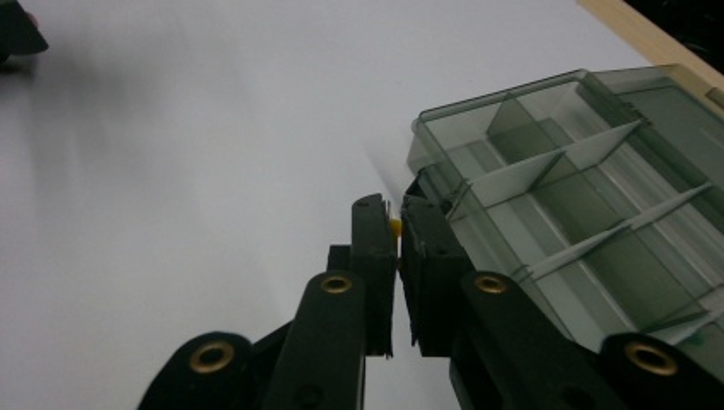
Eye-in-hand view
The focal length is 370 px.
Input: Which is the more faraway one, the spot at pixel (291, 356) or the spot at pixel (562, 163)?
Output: the spot at pixel (562, 163)
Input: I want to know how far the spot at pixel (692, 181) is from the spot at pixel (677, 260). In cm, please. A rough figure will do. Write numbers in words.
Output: five centimetres
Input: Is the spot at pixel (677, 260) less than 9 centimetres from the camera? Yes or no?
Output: no
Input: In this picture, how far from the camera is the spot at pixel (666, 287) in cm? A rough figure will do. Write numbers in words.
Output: seventeen centimetres
